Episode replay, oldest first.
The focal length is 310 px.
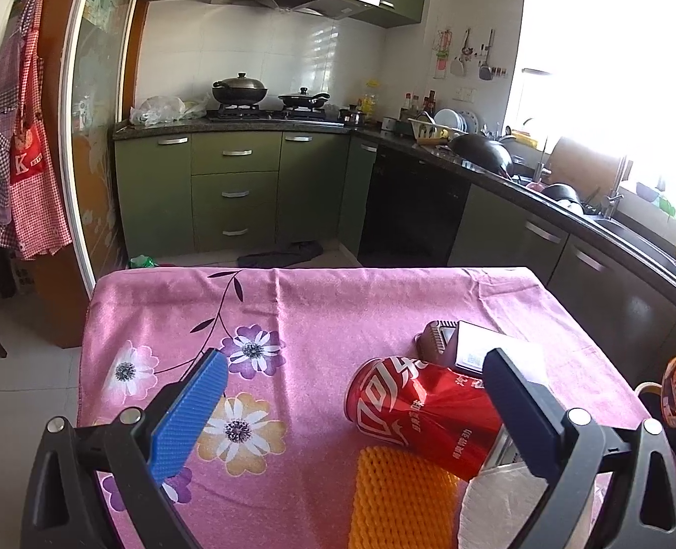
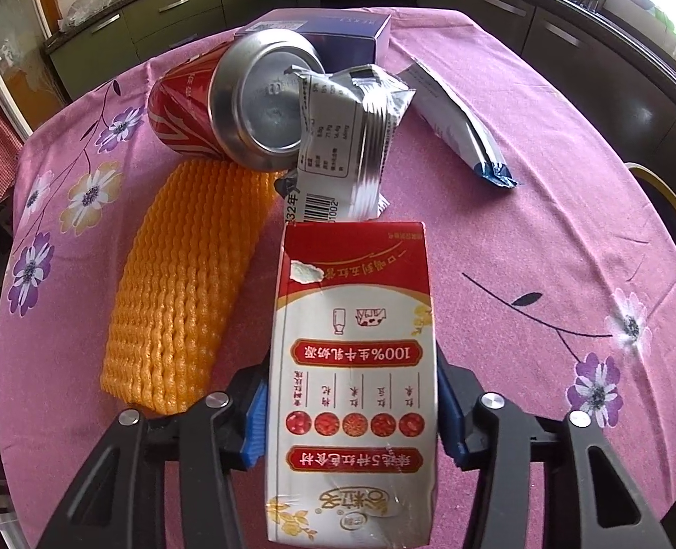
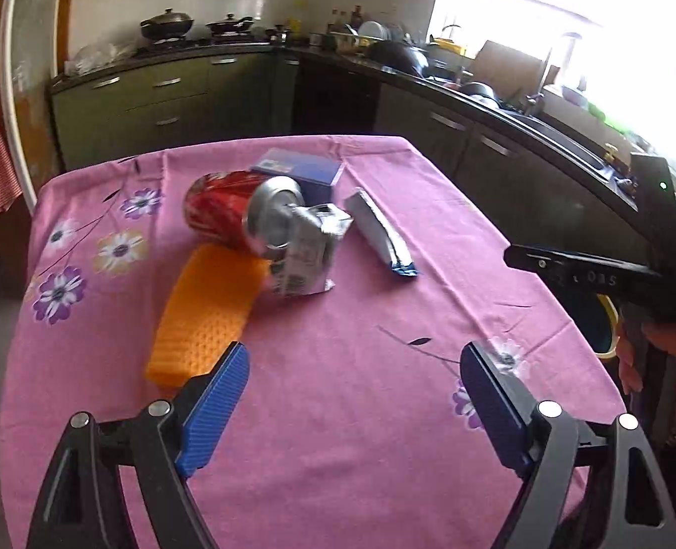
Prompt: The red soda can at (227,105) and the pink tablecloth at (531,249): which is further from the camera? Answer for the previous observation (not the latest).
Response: pink tablecloth

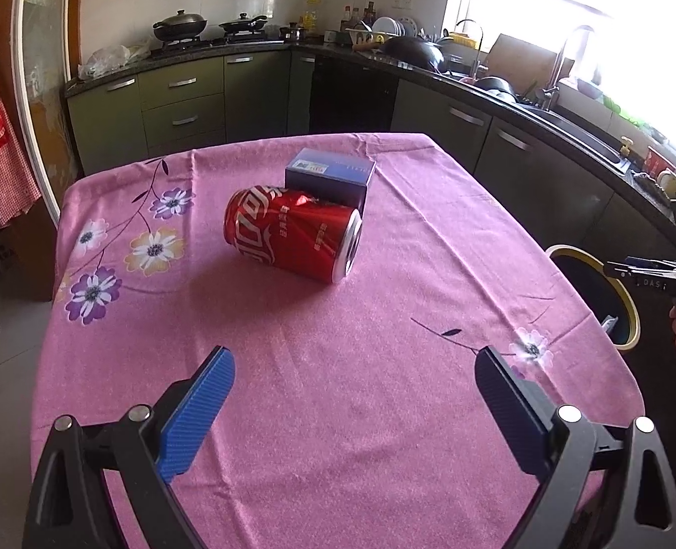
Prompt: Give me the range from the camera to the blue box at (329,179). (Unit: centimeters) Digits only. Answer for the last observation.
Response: 26.1

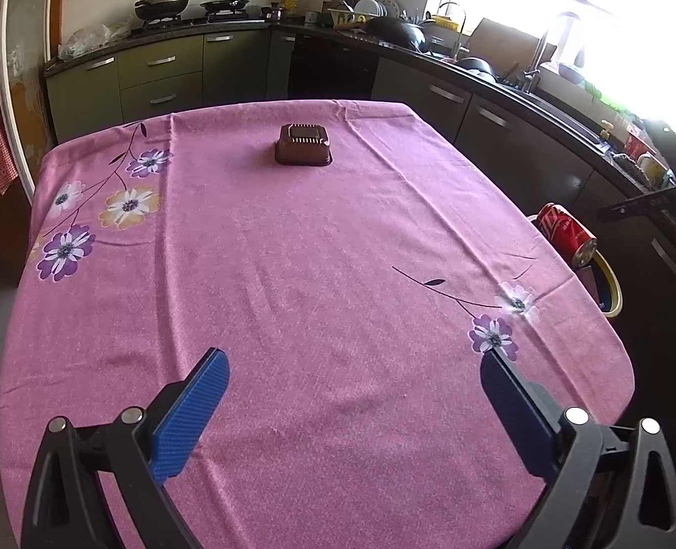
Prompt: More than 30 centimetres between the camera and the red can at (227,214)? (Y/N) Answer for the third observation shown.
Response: N

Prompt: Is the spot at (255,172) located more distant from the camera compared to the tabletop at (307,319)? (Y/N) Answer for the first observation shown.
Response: Y

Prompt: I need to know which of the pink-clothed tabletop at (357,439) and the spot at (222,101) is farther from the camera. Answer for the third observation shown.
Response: spot at (222,101)

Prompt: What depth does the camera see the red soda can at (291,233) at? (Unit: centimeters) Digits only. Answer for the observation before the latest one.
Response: 24.2

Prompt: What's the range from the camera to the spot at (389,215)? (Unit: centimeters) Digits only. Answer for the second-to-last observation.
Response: 36.3

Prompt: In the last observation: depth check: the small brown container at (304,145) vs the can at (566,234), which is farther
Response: can

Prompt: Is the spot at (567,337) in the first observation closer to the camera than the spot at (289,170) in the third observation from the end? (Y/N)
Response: N

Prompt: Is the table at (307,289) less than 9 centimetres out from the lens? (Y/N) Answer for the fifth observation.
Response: N

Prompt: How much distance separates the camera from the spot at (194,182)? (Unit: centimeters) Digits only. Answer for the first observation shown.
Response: 139.0

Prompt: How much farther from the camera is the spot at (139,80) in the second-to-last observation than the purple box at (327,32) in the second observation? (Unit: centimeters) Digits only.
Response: 95.2

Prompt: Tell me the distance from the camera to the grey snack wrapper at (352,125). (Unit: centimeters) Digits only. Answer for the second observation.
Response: 10.2

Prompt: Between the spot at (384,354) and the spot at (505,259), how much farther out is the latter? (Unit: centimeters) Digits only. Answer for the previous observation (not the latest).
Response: 9.5

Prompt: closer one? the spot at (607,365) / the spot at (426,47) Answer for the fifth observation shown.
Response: spot at (607,365)

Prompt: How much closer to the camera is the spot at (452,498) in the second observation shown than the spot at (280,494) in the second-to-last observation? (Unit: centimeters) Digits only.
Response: 5.7

